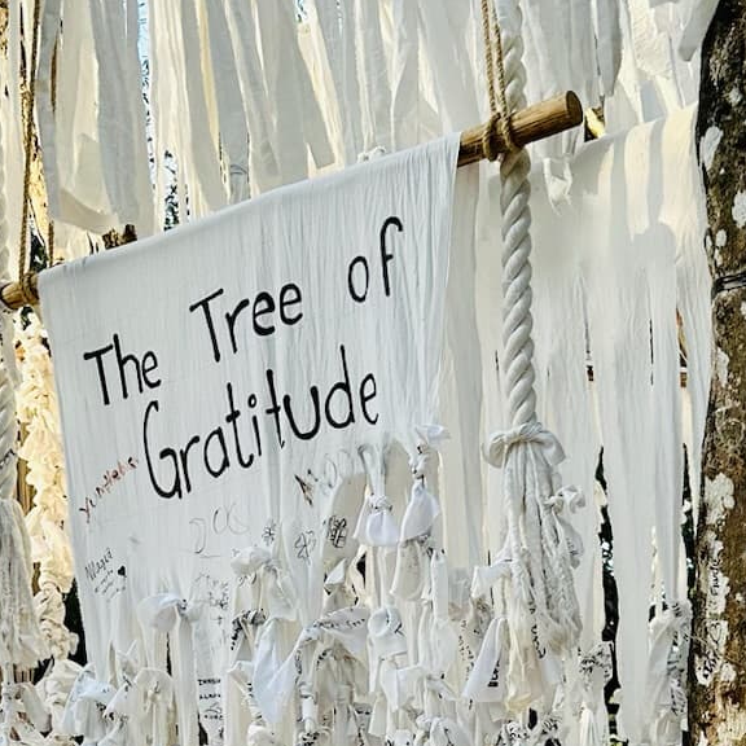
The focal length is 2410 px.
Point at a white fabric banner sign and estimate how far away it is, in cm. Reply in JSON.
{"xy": [242, 373], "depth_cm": 352.4}
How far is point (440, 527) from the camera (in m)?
3.338
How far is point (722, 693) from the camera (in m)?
3.444
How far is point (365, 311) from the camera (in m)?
3.336
